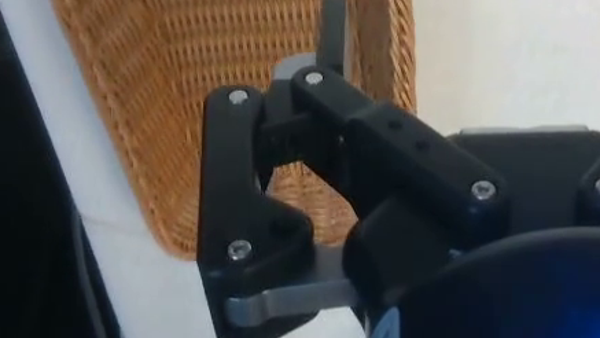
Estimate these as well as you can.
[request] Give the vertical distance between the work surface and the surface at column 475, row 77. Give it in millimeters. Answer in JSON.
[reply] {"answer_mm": 0}
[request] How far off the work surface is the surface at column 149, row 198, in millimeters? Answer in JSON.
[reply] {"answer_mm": 64}
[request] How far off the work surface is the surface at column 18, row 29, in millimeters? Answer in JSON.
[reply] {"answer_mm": 0}
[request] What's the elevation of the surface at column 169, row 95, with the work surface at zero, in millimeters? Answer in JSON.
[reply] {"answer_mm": 17}
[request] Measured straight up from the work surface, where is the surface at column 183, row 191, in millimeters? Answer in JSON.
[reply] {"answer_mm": 33}
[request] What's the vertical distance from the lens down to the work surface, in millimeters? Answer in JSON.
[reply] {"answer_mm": 456}
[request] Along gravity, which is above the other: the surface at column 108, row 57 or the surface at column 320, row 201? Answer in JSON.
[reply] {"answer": "surface at column 108, row 57"}
